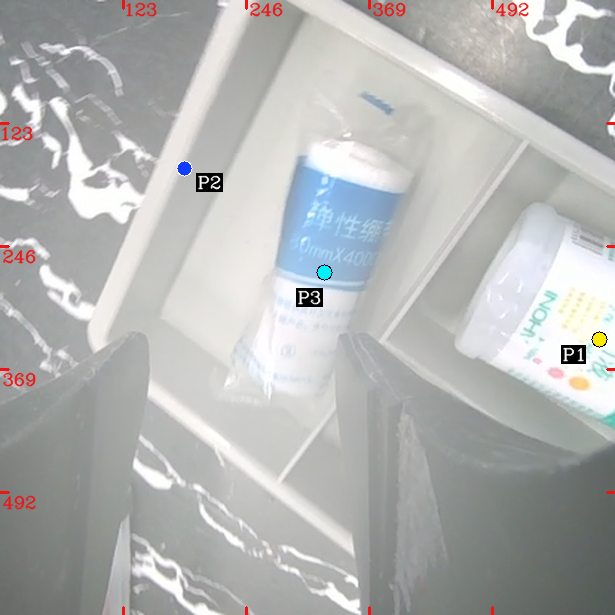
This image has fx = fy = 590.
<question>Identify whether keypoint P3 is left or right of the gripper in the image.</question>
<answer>Right</answer>
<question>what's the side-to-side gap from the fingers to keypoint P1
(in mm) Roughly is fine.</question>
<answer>84 mm right</answer>
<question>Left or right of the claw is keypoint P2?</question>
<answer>Left</answer>
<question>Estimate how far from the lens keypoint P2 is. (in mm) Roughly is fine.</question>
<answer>184 mm</answer>
